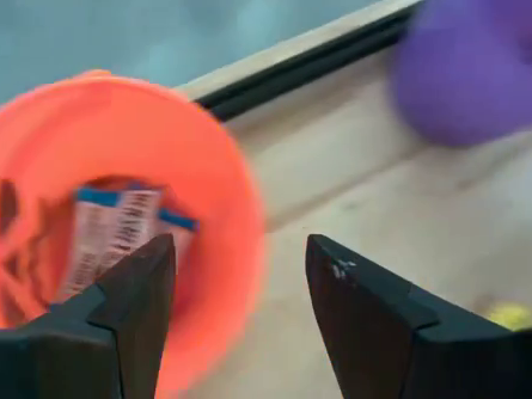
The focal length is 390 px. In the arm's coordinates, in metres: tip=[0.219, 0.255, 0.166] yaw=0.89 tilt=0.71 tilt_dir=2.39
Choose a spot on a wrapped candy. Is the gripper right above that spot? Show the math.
Wrapped candy: pixel (111, 234)
Spot straight below the gripper: (218, 290)
Gap right in the image ≈ -0.067 m
Gap up in the image ≈ 0.042 m
Image right, in the arm's axes = (cos(yaw), sin(yaw)) = (cos(0.89), sin(0.89)) = (0.629, 0.777)
Image up, in the arm's axes = (-sin(yaw), cos(yaw)) = (-0.777, 0.629)
Move = gap right × image right + gap up × image up = -0.067 × (0.629, 0.777) + 0.042 × (-0.777, 0.629) = (-0.075, -0.026) m
Target = tip + move = (0.219, 0.255) + (-0.075, -0.026) = (0.144, 0.229) m
Length of the move = √((-0.075)² + (-0.026)²) = 0.079 m
Lined up (within 0.02 m)? 0.079 ≥ 0.02, so no
